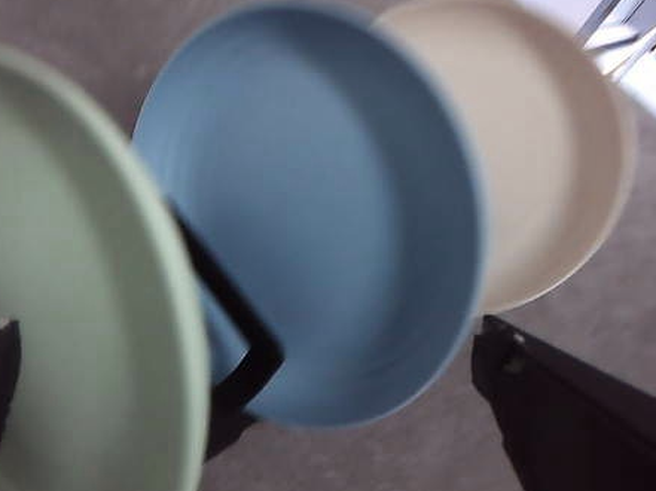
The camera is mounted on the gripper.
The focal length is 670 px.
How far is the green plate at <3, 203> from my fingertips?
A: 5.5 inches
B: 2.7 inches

A

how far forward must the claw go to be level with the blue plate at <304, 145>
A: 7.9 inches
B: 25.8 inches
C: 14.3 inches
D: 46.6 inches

A

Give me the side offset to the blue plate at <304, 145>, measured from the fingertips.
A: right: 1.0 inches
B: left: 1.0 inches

A

